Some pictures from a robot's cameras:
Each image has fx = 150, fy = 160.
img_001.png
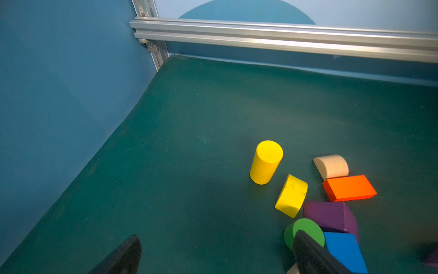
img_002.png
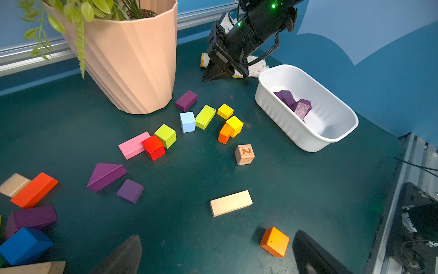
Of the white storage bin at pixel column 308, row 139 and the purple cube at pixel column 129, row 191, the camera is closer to the purple cube.
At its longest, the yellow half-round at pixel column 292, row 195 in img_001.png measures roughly 1.8 inches.
